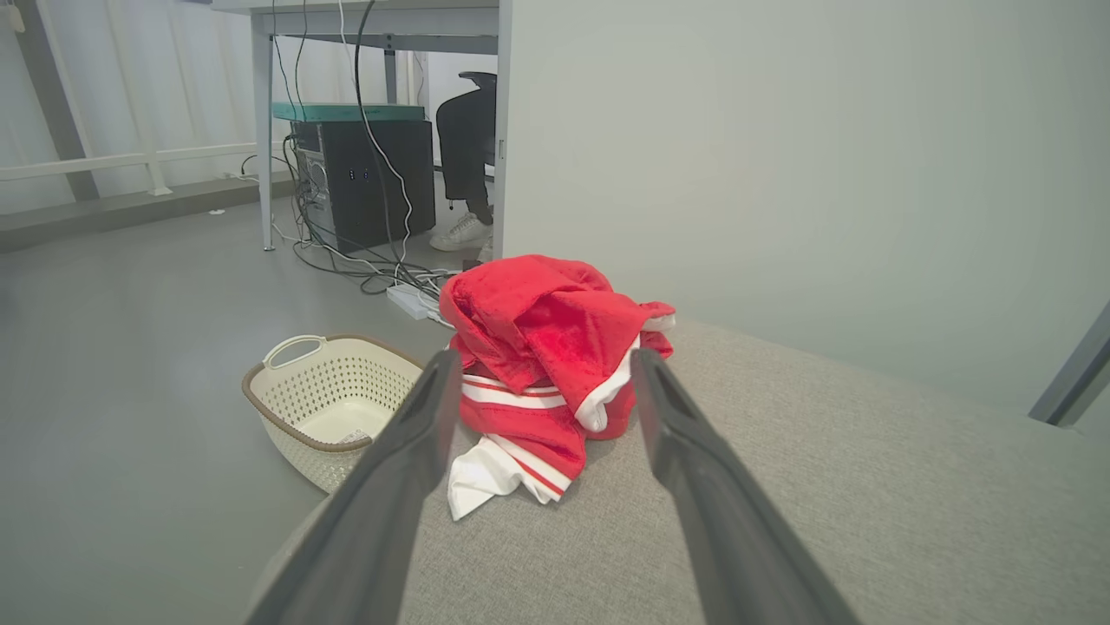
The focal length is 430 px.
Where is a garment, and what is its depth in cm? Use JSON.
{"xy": [468, 111], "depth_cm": 159.0}
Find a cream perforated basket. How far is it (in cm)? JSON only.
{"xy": [325, 396], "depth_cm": 86.0}
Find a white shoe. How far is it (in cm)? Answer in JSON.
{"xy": [468, 235], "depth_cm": 180.8}
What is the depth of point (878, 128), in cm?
58.6
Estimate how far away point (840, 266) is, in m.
0.68
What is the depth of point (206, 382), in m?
0.93
